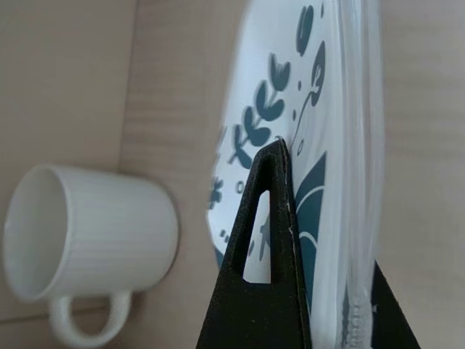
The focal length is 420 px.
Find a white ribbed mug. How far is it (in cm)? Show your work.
Pixel: (92, 220)
Edges: (72, 346), (101, 172)
Span in the image = √((101 − 72)² + (346 − 172)²) = 176 px
Physical span ≈ 12.0 cm
Depth = focal length × physical span / span in the image = 420 × 12.0 / 176 = 28.6 cm
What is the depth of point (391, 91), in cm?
25.2
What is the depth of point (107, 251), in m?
0.282
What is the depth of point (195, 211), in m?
0.337
